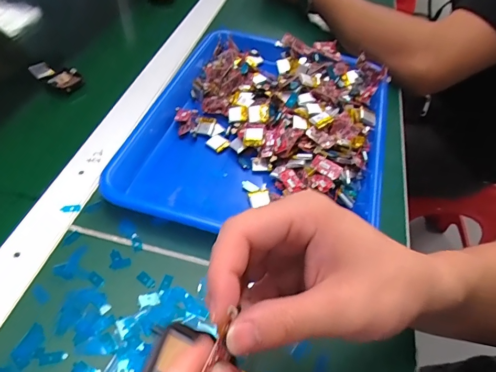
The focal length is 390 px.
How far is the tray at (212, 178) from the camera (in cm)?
43.1
